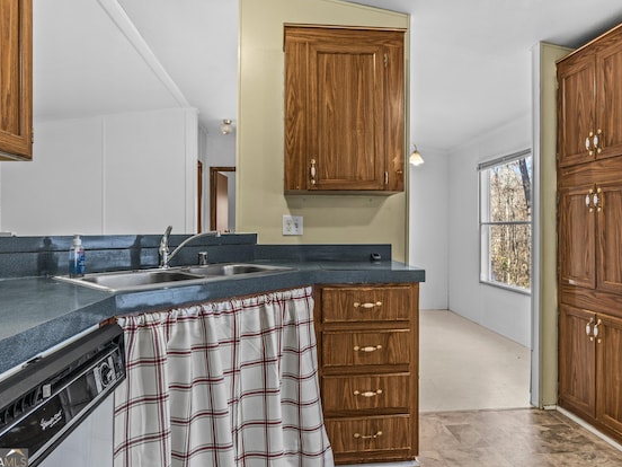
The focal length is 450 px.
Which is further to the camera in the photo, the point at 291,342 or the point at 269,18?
the point at 269,18

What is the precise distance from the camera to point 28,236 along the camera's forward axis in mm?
1752

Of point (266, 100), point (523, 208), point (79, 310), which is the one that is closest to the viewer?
point (79, 310)

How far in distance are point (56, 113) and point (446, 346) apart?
398cm

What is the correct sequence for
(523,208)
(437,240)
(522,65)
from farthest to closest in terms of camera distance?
(437,240)
(523,208)
(522,65)

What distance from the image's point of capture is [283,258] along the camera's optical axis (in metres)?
2.60

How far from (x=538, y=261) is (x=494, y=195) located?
111 inches

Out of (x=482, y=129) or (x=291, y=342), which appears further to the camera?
(x=482, y=129)

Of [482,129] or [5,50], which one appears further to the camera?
[482,129]

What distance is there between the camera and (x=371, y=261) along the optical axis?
2619 mm

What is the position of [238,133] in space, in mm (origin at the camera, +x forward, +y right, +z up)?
(2568, -412, 566)

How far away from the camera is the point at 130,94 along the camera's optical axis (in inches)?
82.0

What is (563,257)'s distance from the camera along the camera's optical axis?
282 cm

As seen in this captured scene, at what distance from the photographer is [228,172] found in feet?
8.33

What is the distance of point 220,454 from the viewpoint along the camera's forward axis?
1608mm

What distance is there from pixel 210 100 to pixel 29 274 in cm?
125

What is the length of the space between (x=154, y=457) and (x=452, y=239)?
5855 mm

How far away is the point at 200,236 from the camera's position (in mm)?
2130

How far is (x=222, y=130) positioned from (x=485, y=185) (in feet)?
13.9

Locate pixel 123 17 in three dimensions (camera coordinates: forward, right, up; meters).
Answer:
(2.10, -0.87, 1.00)

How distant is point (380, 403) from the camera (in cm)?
205

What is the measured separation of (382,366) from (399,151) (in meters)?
1.11

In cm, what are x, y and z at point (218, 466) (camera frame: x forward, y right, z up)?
(161, -33, -82)
